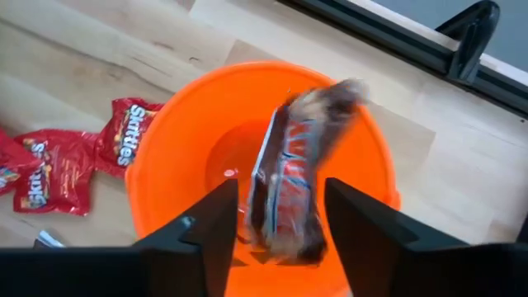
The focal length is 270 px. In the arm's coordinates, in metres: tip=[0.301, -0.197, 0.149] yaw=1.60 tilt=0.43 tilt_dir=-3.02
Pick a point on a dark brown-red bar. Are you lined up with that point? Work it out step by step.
Dark brown-red bar: pixel (289, 174)
Going straight down, the gripper lands at: (288, 191)
Gap right in the image ≈ -0.001 m
Gap up in the image ≈ 0.008 m
Image right, in the arm's axes = (cos(yaw), sin(yaw)) = (cos(1.60), sin(1.60)) = (-0.029, 1.000)
Image up, in the arm's axes = (-sin(yaw), cos(yaw)) = (-1.000, -0.029)
Move = gap right × image right + gap up × image up = -0.001 × (-0.029, 1.000) + 0.008 × (-1.000, -0.029) = (-0.008, -0.001) m
Goal = tip + move = (0.301, -0.197) + (-0.008, -0.001) = (0.293, -0.198) m
Length of the move = √((-0.008)² + (-0.001)²) = 0.008 m
Lined up (within 0.02 m)? 0.008 < 0.02, so yes
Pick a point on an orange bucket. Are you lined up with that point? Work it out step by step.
Orange bucket: pixel (165, 165)
Going straight down, the gripper lands at: (288, 191)
Gap right in the image ≈ -0.075 m
Gap up in the image ≈ 0.010 m
Image right, in the arm's axes = (cos(yaw), sin(yaw)) = (cos(1.60), sin(1.60)) = (-0.029, 1.000)
Image up, in the arm's axes = (-sin(yaw), cos(yaw)) = (-1.000, -0.029)
Move = gap right × image right + gap up × image up = -0.075 × (-0.029, 1.000) + 0.010 × (-1.000, -0.029) = (-0.008, -0.075) m
Goal = tip + move = (0.301, -0.197) + (-0.008, -0.075) = (0.293, -0.272) m
Length of the move = √((-0.008)² + (-0.075)²) = 0.075 m
Lined up (within 0.02 m)? 0.075 ≥ 0.02, so no
